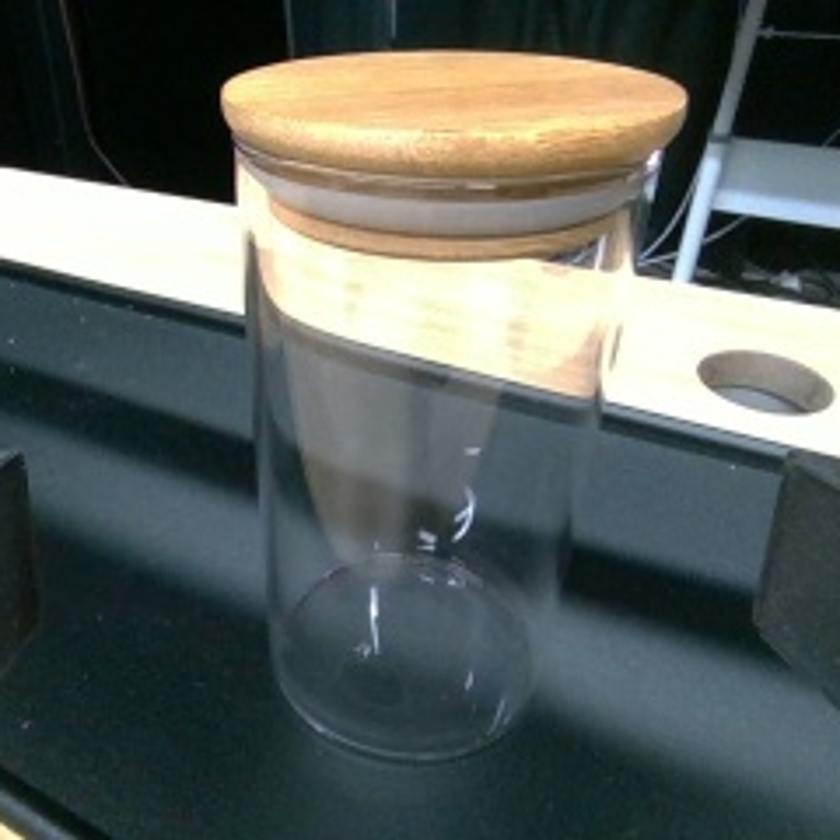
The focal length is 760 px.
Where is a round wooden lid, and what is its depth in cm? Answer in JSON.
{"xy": [439, 113], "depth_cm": 9.7}
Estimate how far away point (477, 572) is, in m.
0.13
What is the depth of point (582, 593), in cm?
19.8
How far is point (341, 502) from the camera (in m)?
0.13
